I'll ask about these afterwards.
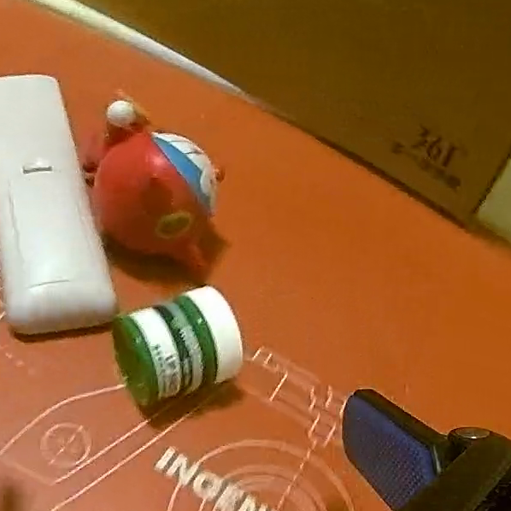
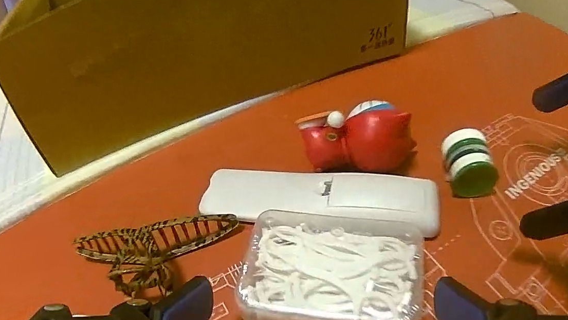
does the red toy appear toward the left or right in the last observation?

Right.

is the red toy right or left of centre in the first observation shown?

Left.

